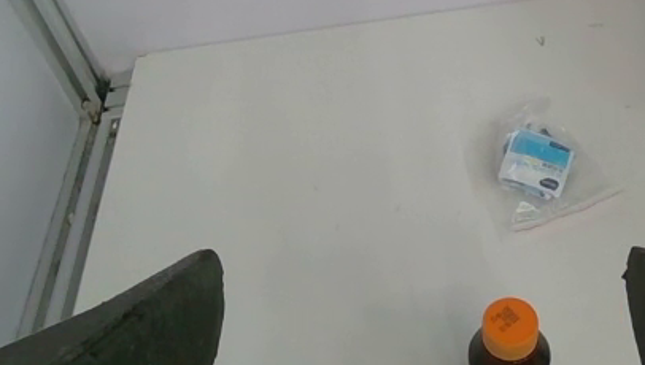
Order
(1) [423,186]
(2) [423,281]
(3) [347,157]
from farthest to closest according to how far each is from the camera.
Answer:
(3) [347,157] → (1) [423,186] → (2) [423,281]

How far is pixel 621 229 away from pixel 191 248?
31.9 centimetres

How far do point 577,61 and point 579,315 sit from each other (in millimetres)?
268

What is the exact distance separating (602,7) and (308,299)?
0.415 metres

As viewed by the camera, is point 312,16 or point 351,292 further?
point 312,16

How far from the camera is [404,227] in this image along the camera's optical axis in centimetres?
50.9

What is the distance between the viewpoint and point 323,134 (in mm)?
593

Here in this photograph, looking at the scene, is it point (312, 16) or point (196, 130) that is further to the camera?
point (312, 16)

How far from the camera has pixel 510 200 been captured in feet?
1.661

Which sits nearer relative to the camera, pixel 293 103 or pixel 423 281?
pixel 423 281

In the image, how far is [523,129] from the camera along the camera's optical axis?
1.709 ft

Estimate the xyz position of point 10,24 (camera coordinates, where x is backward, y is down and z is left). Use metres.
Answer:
(-0.623, -0.133, 0.258)

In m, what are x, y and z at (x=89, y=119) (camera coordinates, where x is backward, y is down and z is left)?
(-0.712, -0.061, 0.222)

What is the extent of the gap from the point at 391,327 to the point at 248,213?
15.7 centimetres

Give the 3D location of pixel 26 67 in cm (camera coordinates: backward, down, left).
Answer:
(-63.9, -9.9, 25.1)

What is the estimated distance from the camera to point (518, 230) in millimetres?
485

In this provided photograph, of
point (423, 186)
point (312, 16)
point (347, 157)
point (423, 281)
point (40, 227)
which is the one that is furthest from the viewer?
point (312, 16)

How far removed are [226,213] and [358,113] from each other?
0.143 meters

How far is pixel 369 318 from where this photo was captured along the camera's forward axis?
0.463 m

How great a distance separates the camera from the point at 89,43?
70.7 centimetres

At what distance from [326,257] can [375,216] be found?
0.050 m

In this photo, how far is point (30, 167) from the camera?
0.618 meters

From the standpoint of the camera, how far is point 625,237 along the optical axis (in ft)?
1.520
